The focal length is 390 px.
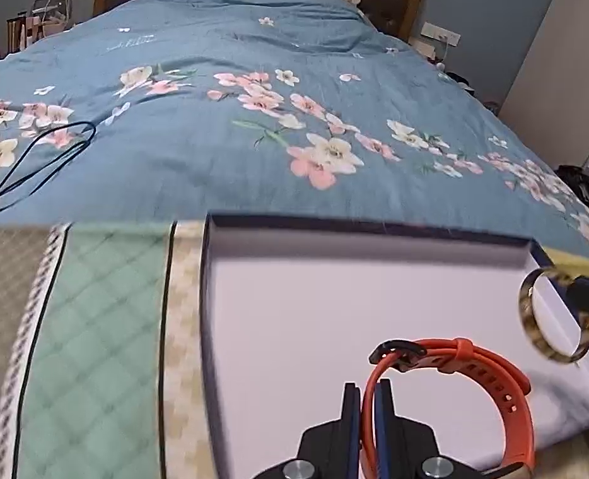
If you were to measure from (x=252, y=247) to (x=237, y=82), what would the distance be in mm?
510

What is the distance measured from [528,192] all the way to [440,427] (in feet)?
2.334

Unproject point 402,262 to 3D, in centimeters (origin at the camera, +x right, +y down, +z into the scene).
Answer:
(8.6, 1.8, 30.5)

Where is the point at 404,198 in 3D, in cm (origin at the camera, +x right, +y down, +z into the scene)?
(15.3, -6.0, 53.2)

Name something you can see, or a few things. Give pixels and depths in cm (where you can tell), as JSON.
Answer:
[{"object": "orange watch band", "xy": [513, 391]}, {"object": "blue floral quilt", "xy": [248, 139], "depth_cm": 51.7}, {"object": "patchwork cloth", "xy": [96, 328], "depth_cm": 21.0}]

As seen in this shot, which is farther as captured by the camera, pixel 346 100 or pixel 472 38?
pixel 472 38

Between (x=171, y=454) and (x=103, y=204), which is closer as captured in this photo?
(x=171, y=454)

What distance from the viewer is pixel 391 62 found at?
4.594 feet

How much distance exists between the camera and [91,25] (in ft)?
3.828

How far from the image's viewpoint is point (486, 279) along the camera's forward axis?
31.2cm

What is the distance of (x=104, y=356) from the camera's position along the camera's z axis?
196 millimetres

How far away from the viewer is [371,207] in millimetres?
498

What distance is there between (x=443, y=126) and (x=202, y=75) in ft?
2.004

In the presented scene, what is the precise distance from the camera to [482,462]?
177 millimetres

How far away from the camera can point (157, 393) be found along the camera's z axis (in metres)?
0.186

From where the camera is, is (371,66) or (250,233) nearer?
(250,233)

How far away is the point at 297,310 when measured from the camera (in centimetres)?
24.8

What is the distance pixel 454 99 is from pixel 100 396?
1289mm
